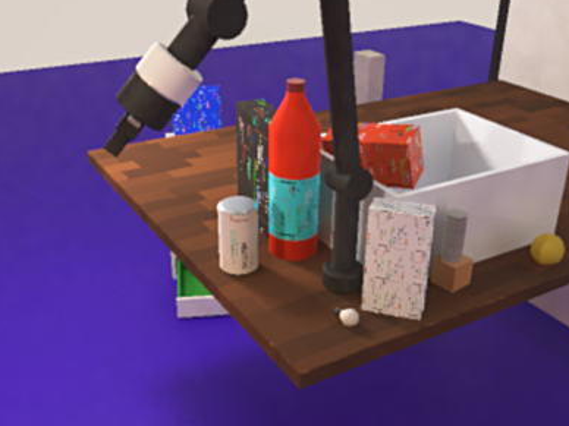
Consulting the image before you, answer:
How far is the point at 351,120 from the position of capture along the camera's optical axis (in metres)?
1.03

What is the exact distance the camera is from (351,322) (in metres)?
1.06

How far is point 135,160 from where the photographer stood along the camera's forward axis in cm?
167.0

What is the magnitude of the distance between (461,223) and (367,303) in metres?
0.20

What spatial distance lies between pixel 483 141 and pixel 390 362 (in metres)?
0.93

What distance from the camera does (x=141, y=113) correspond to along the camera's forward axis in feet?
2.73

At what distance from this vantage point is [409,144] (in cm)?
119.9

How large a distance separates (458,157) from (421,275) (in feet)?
1.76

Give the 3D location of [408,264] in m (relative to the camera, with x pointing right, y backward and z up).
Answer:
(0.186, -1.051, -0.077)

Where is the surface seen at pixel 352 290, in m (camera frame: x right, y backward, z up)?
(0.112, -1.148, -0.127)

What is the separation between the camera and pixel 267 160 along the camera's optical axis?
4.115 feet

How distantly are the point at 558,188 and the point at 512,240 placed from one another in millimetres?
130

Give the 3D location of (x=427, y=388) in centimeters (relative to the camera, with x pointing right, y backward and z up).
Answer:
(41.8, -203.5, -51.4)

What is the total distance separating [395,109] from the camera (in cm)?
205.4

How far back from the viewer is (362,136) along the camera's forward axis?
124.4 cm

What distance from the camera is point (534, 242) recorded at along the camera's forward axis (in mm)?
1234
